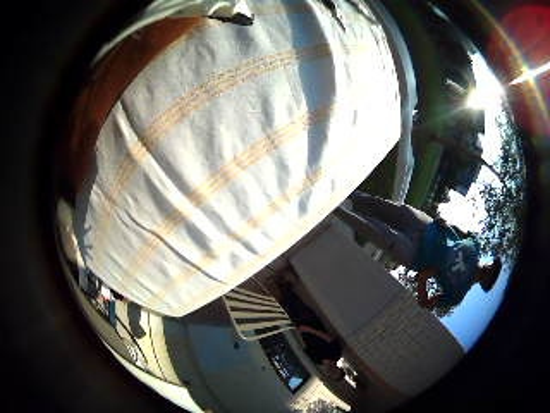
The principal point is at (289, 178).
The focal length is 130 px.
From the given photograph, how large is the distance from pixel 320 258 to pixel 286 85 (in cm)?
170.5

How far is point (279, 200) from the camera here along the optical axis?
14.9 centimetres

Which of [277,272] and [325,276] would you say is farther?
[277,272]

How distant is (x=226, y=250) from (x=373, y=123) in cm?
29.3

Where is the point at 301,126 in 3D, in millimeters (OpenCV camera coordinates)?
(15, -64, 122)

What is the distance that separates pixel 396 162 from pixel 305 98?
284.2 cm

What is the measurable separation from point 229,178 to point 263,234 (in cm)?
8.8

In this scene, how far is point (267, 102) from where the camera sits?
9.7 centimetres

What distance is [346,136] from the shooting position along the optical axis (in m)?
0.16

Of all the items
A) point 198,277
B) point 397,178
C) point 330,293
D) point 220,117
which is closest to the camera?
point 220,117

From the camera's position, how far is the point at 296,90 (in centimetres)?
10.2

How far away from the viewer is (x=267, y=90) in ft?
0.30

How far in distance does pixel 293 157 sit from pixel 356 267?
1577mm

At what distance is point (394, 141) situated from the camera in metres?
0.25

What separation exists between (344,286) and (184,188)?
160.0cm

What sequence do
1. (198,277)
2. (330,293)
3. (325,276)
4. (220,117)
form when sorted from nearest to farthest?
(220,117)
(198,277)
(330,293)
(325,276)

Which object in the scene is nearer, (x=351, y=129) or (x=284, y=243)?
(x=351, y=129)

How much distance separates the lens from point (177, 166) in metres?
0.08

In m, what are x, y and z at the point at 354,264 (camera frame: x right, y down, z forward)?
(0.770, 0.830, 1.223)

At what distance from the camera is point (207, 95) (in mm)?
72

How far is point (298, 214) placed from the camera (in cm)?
17.5

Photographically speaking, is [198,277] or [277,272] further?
[277,272]

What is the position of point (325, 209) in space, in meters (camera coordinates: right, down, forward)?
(0.063, 0.031, 0.203)
